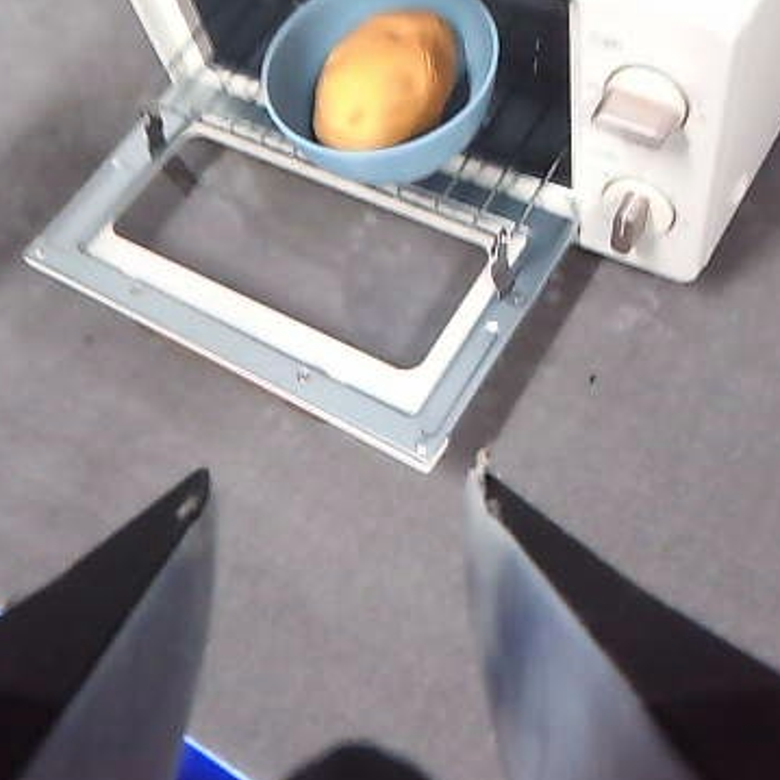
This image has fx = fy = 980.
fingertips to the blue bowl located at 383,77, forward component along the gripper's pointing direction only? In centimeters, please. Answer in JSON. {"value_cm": 36.9}
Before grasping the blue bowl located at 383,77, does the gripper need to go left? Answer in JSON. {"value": false}
